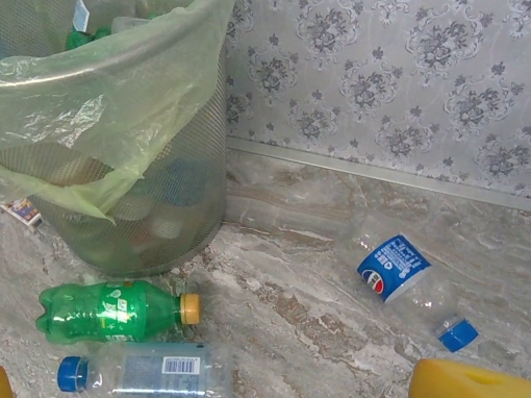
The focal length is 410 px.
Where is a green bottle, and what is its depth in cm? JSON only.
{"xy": [108, 311], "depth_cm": 38.7}
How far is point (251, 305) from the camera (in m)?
0.44
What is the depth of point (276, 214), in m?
0.51
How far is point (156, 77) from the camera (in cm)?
24.8
